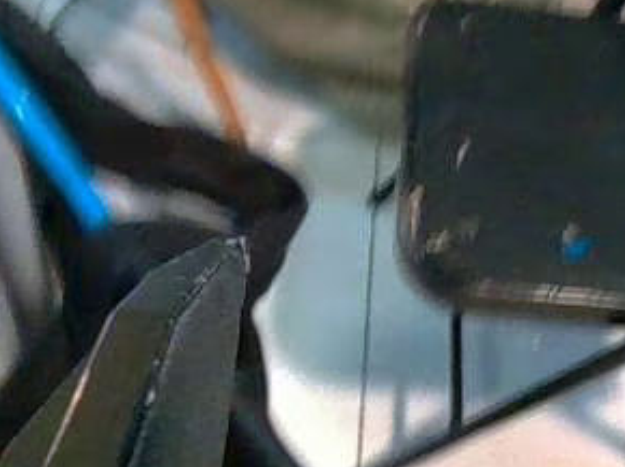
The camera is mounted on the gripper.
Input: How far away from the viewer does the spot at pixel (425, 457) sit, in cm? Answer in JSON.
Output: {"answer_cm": 88.5}
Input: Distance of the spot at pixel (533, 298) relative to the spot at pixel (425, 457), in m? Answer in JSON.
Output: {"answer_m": 0.265}
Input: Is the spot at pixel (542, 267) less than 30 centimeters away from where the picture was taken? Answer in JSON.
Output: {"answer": false}
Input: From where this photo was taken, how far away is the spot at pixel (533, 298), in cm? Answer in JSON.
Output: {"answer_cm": 69.2}
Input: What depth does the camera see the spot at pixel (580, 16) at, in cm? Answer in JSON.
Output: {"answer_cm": 84.8}
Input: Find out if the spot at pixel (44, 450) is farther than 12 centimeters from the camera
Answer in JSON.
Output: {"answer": false}
